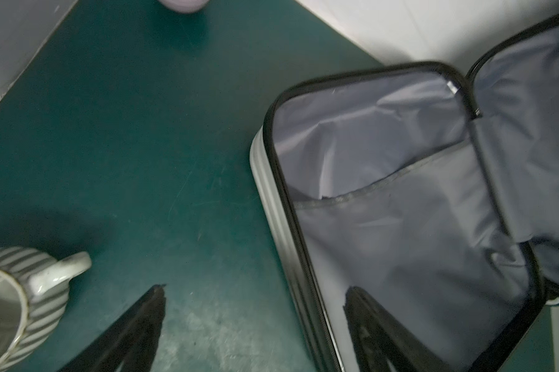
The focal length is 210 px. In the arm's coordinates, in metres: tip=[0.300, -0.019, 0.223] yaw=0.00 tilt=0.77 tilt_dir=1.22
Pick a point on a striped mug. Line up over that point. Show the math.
Striped mug: pixel (14, 281)
Going straight down, the gripper lands at: (209, 259)
Gap right in the image ≈ -0.164 m
Gap up in the image ≈ -0.006 m
Image right, in the arm's axes = (cos(yaw), sin(yaw)) = (cos(0.00), sin(0.00)) = (1.000, 0.000)
Image up, in the arm's axes = (-sin(yaw), cos(yaw)) = (0.000, 1.000)
Move = gap right · image right + gap up · image up = -0.164 · (1.000, 0.000) + (-0.006) · (0.000, 1.000) = (-0.164, -0.006) m
Target = tip + move = (0.300, -0.019) + (-0.164, -0.006) = (0.136, -0.025) m
Distance to move = √((-0.164)² + (-0.006)²) = 0.164 m
Lined up to begin with (within 0.02 m)? 0.164 ≥ 0.02, so no
